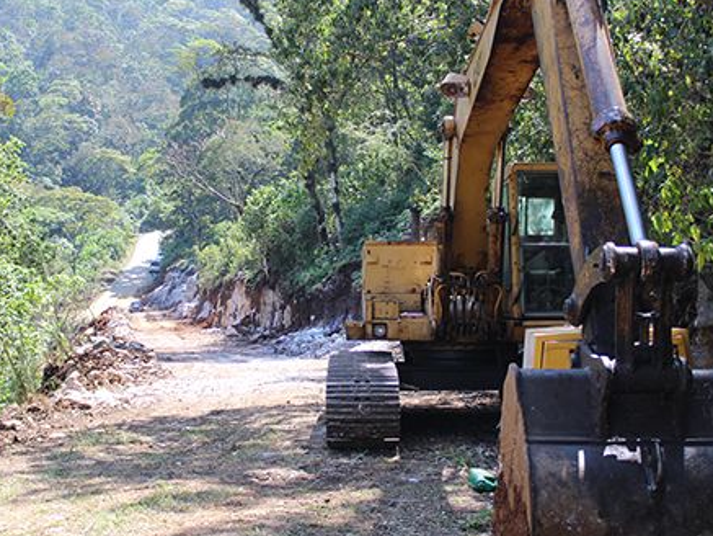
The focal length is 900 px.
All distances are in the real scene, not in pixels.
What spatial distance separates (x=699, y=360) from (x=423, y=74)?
424 inches

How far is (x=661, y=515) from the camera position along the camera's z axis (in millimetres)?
3158

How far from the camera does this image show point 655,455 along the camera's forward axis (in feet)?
10.5

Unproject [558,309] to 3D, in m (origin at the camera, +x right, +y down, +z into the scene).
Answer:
(1.75, 0.36, 7.83)

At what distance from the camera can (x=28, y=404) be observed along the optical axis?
468 inches

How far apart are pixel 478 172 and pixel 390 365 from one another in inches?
75.4

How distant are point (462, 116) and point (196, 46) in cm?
3382

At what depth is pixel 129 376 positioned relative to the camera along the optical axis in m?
15.4

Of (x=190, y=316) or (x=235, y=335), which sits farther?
(x=190, y=316)

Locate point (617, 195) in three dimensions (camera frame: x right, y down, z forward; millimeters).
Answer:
(1135, -316, 3940)

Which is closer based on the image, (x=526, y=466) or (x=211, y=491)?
(x=526, y=466)

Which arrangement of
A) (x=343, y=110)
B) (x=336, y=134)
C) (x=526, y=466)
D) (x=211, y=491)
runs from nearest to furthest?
1. (x=526, y=466)
2. (x=211, y=491)
3. (x=343, y=110)
4. (x=336, y=134)

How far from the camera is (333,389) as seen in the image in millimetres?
7866

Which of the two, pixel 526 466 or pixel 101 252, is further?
pixel 101 252

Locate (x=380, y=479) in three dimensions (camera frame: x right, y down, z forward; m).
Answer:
(0.19, 1.66, 7.07)

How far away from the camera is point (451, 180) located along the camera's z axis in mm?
7890

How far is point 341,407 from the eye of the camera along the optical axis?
7826mm

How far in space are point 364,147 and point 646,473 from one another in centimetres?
2712

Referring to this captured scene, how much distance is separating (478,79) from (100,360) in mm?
11517

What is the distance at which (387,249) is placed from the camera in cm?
960

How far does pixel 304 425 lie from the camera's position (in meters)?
10.1

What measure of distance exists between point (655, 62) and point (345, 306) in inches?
756

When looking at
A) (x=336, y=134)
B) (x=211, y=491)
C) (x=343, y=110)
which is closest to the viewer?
(x=211, y=491)
